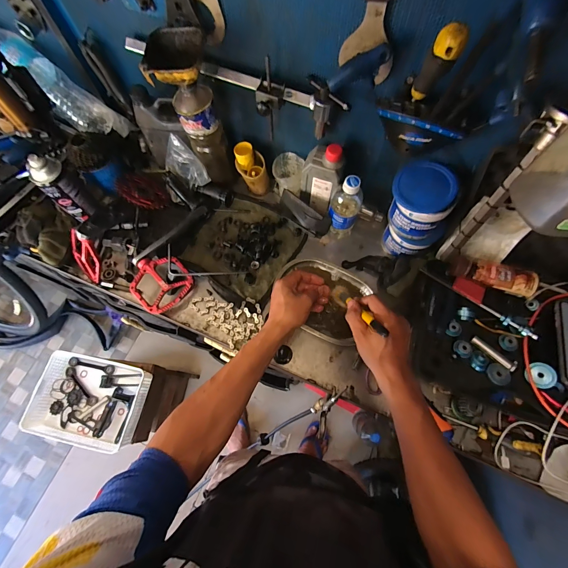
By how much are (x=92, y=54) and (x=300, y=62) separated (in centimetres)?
45.1

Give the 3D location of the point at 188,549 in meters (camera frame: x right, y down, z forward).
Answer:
(-0.083, 0.231, 0.263)

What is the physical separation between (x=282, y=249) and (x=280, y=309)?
0.24 meters

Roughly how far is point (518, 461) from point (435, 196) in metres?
0.49

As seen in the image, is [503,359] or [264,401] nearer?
[503,359]

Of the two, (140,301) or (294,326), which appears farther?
(140,301)

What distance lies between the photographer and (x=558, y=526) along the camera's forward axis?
0.60 metres

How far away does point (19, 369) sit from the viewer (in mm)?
1477

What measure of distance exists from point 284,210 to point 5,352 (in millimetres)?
1658

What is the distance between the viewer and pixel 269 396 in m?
1.39

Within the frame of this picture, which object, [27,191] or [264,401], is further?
[264,401]

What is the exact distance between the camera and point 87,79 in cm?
69.8

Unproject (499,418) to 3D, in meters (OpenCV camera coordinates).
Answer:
(0.393, 0.244, 0.552)

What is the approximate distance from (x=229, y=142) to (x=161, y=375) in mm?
833

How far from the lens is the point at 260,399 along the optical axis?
1395mm

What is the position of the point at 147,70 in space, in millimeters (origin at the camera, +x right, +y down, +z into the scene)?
(-207, -325, 460)

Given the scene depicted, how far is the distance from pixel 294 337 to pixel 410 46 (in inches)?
19.71

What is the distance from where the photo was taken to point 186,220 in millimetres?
673

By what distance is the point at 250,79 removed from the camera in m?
0.54

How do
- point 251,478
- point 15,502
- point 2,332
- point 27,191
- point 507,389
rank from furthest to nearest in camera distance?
point 2,332 > point 15,502 > point 27,191 > point 507,389 > point 251,478

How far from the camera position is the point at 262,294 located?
2.133ft

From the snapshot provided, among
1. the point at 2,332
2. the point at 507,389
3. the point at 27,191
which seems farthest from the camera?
the point at 2,332

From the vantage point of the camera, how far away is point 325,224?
26.59 inches
